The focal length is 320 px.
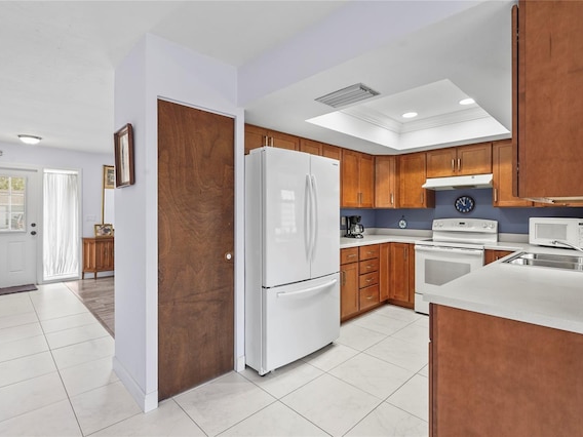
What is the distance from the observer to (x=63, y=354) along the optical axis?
290 centimetres

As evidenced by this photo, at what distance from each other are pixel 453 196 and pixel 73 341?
476cm

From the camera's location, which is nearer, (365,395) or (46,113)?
(365,395)

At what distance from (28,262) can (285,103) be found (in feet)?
18.2

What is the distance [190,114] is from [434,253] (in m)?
3.05

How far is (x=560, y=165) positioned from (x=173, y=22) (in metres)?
2.13

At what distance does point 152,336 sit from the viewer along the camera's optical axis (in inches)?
83.3

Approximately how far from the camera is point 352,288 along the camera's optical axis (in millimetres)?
3696

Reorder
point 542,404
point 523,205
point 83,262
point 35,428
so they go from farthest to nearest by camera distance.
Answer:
point 83,262 > point 523,205 > point 35,428 > point 542,404

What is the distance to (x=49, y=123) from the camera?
4094 mm

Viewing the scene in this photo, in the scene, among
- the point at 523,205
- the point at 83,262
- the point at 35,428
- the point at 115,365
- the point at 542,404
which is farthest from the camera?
the point at 83,262

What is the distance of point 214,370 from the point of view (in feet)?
8.08

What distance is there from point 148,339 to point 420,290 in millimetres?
3056

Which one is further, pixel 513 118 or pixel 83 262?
pixel 83 262

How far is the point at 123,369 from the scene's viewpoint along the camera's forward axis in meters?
2.42

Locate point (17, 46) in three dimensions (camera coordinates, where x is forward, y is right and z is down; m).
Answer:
(2.25, -1.89, -1.19)

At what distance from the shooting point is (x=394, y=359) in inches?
107

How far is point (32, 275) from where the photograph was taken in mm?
5519

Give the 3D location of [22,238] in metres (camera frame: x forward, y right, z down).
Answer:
(5.42, -4.48, 0.33)

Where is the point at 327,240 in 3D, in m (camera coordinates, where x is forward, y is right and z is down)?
(2.94, 0.34, 0.20)

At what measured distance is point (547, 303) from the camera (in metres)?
1.30

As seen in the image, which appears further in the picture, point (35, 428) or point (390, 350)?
point (390, 350)

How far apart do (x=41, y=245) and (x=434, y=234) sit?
20.8 feet
